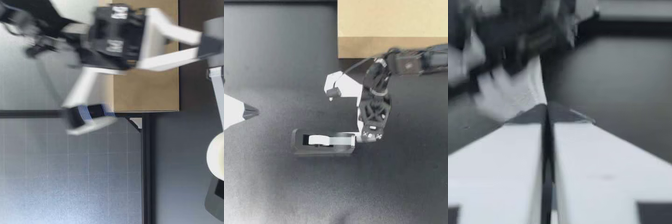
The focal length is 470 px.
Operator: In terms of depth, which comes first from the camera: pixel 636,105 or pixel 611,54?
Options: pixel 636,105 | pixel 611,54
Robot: pixel 636,105
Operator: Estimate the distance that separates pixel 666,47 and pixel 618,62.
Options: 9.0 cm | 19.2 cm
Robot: 9.0 cm
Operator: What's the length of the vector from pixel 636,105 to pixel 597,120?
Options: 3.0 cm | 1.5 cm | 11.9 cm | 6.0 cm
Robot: 6.0 cm
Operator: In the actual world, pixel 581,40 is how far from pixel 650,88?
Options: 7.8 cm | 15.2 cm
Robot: 15.2 cm
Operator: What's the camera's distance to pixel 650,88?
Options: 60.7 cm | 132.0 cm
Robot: 60.7 cm
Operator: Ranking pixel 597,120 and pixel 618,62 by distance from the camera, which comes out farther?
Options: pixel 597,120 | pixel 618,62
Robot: pixel 618,62
